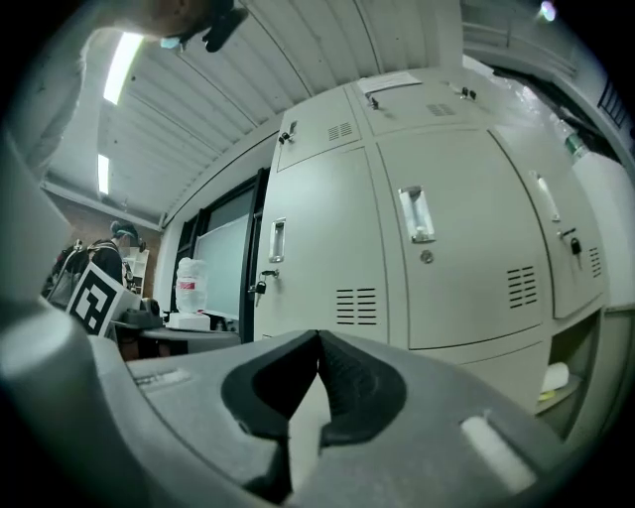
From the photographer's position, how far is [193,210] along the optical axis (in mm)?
2489

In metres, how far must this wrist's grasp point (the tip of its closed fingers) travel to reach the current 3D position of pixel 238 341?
0.101

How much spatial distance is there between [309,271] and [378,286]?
131mm

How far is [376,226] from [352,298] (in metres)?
0.130

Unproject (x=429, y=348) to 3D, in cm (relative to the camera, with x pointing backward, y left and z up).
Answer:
(-17.0, -16.4, -14.0)

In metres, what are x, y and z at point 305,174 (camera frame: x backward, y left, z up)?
(-0.359, 0.035, 0.209)

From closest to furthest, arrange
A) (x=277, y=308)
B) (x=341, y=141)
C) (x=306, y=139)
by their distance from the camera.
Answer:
(x=277, y=308) < (x=341, y=141) < (x=306, y=139)

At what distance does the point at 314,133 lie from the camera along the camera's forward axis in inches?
15.51

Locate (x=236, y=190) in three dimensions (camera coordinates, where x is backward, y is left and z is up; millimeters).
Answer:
(-2048, 1269, 986)

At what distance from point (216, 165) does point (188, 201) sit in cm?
111.1

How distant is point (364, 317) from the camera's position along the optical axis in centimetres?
22.4

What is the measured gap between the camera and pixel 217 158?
1.749 metres

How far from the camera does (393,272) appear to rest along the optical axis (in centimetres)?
22.2

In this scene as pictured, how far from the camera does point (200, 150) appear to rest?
153.9 centimetres

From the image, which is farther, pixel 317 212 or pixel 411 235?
pixel 317 212

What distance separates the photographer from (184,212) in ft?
8.177

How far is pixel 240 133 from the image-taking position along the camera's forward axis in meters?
1.452

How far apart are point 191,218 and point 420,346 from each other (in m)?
4.057

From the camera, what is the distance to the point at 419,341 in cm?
18.0

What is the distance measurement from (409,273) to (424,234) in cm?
6.8

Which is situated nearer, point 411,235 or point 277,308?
point 411,235

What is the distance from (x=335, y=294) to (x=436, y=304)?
0.161 metres

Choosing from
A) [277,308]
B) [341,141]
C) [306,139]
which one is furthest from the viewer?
[306,139]

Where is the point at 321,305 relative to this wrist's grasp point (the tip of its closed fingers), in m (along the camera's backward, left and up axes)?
(-0.154, -0.013, -0.038)

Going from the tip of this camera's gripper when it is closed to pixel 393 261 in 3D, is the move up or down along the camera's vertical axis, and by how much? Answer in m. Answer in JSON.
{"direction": "up", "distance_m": 0.042}

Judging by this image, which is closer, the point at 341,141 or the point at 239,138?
the point at 341,141

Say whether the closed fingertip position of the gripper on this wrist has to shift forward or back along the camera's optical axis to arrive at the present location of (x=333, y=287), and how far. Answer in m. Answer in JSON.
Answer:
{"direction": "forward", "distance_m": 0.152}
